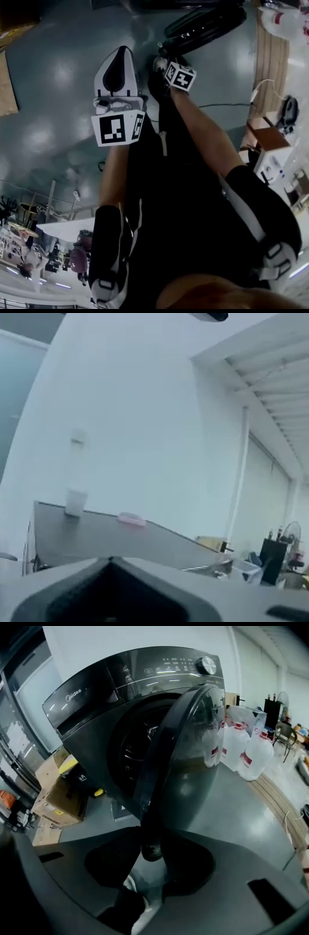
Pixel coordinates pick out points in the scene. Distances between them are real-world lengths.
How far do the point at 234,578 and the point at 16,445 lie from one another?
1903 mm

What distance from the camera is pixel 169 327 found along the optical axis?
1397mm

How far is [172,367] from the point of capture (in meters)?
1.405

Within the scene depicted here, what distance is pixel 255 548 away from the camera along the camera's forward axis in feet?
10.315

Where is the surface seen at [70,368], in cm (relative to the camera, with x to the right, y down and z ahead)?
(-47.0, -60.4, 89.7)

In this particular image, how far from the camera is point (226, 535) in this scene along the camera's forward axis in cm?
198.3

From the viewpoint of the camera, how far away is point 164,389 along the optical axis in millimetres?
1345

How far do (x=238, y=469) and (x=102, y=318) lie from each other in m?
2.027

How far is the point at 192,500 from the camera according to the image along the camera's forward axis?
5.158ft

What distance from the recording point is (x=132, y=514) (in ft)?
2.464

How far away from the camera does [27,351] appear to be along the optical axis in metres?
0.940

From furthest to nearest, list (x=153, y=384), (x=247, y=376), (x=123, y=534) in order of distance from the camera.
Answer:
(x=247, y=376), (x=153, y=384), (x=123, y=534)

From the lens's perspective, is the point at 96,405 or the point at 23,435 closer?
the point at 23,435

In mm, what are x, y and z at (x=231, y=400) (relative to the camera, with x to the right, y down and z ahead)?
(907, -768, 2009)

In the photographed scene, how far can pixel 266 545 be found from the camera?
8.046 ft

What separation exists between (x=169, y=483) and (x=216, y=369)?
128.9cm

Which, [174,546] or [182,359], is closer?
[174,546]

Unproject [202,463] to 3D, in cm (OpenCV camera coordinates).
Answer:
(44.3, -3.8, 164.7)

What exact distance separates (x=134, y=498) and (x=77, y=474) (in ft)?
1.422

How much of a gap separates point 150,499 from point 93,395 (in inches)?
31.82

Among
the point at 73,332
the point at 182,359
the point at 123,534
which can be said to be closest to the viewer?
the point at 123,534

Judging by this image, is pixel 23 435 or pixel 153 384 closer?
pixel 23 435

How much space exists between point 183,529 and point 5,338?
2.104m
